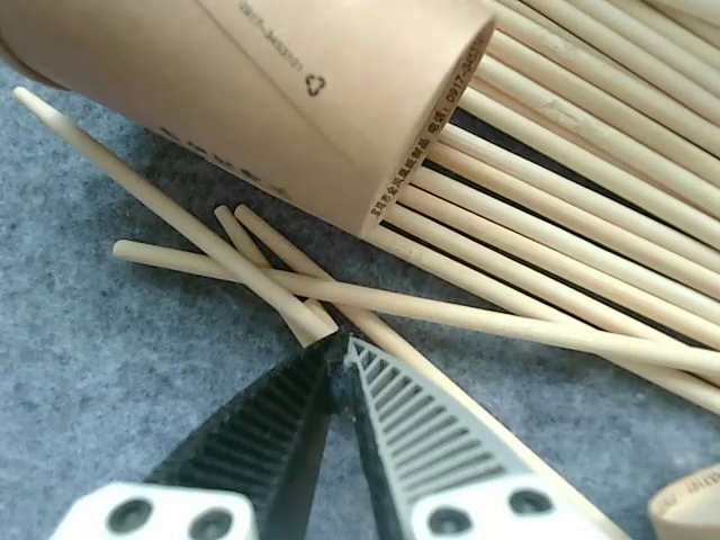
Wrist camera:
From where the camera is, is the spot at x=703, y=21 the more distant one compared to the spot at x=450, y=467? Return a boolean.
true
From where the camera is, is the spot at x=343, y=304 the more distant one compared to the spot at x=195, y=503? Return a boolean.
true
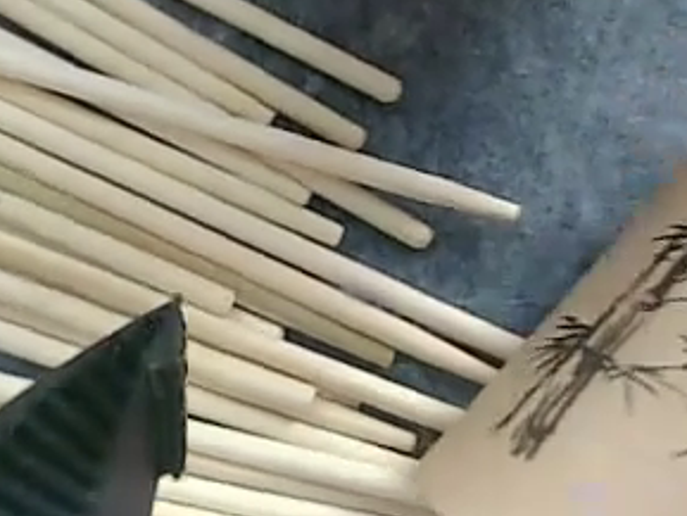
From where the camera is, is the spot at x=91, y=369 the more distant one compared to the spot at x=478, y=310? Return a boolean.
false
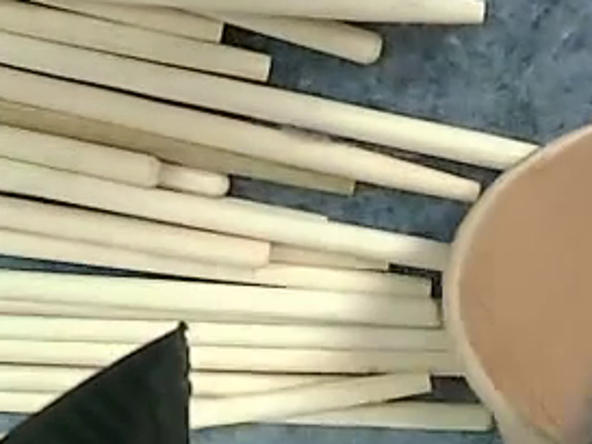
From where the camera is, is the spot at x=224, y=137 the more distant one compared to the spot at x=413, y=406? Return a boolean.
false
